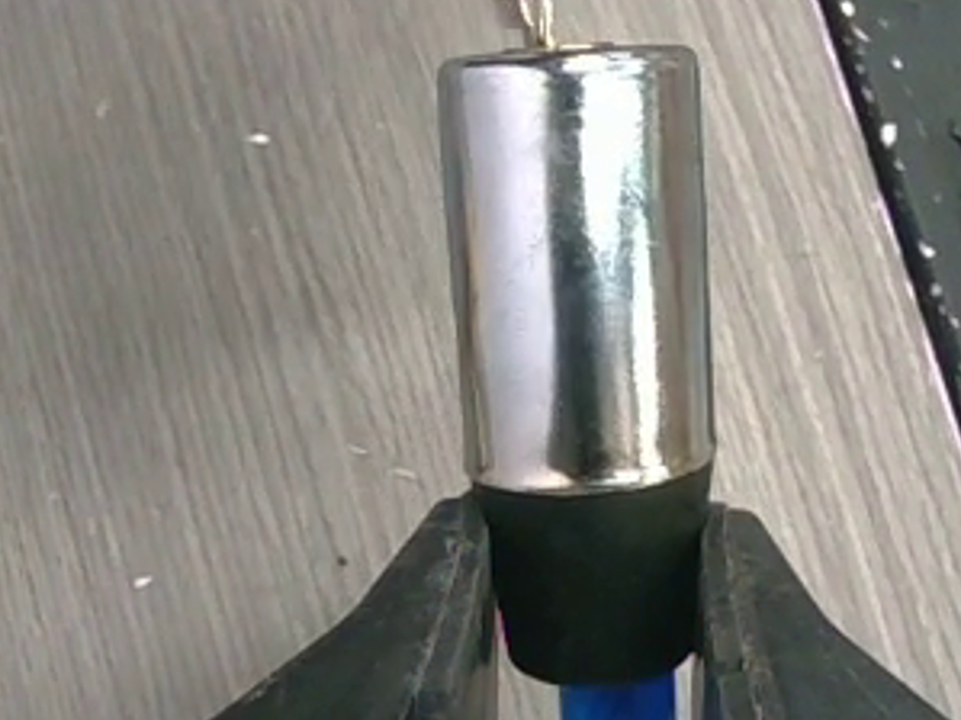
max dimension of the chrome cylinder at (570, 123): 3.9 cm.
estimated width of the chrome cylinder at (570, 123): 2.3 cm.
distance camera to the chrome cylinder at (570, 123): 11.9 cm.
